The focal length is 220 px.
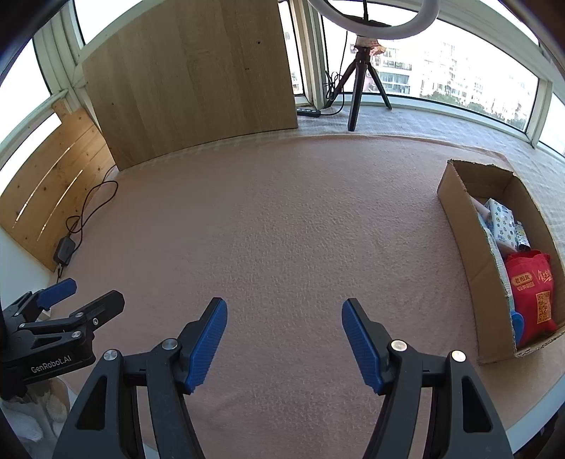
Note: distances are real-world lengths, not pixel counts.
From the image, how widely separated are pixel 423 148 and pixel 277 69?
0.327 m

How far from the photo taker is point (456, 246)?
21.9cm

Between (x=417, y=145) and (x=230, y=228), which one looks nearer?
(x=230, y=228)

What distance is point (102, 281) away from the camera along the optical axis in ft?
0.931

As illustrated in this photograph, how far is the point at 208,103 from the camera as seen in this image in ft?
1.266

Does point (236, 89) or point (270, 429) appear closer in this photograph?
point (270, 429)

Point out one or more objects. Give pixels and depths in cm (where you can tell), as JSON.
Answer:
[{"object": "cardboard box", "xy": [459, 226], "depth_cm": 21.0}, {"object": "tripod", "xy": [364, 71], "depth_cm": 31.9}, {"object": "red bag", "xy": [530, 293]}, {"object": "patterned white packet", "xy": [500, 221]}]

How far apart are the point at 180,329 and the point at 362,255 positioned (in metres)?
0.230

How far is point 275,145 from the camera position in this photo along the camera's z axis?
39.2cm

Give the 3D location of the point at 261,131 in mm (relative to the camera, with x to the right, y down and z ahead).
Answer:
(-50, -251, 434)

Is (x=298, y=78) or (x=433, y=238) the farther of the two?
(x=298, y=78)

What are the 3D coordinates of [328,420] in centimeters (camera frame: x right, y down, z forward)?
(4.1, 16.1, 14.9)

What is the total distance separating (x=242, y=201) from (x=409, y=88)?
0.570 m

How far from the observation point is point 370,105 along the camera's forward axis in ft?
1.512

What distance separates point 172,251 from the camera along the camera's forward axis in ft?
0.948

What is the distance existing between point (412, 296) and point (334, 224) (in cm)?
12.9

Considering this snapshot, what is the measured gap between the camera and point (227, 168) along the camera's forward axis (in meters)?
0.376

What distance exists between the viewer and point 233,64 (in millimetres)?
319
